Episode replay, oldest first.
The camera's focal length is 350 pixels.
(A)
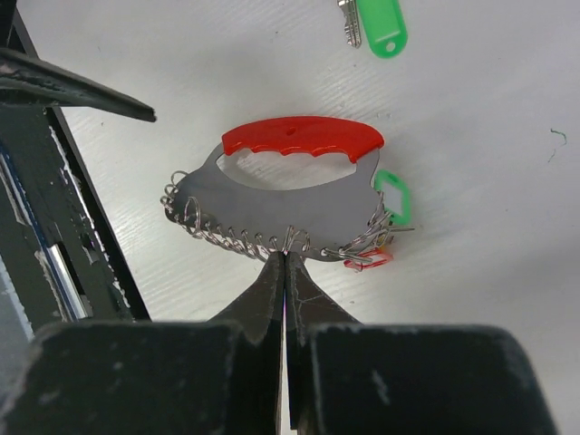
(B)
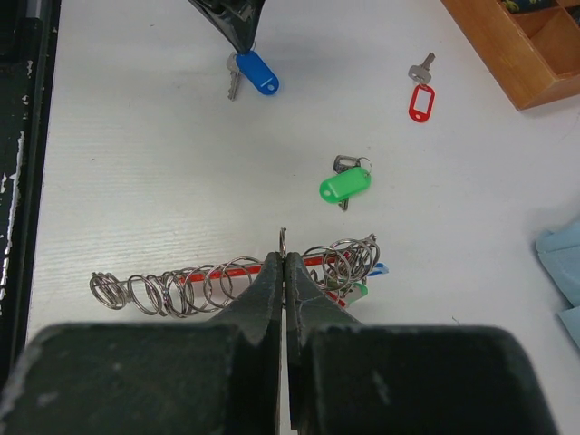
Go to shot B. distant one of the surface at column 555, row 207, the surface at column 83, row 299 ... surface at column 555, row 207
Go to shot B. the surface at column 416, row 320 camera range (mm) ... 274
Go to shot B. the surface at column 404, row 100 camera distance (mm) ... 357
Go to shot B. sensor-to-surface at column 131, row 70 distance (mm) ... 304
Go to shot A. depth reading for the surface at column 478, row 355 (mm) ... 33
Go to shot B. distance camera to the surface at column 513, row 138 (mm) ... 370
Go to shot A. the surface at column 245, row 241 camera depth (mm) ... 173
